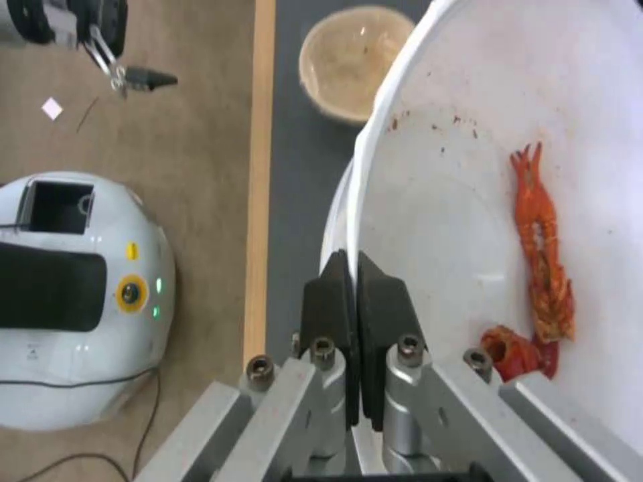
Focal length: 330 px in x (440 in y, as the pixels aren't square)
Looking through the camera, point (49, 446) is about 110 cm away.
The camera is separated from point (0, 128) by 121 cm.
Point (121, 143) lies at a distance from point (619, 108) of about 147 cm.
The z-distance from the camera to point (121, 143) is 127 cm.
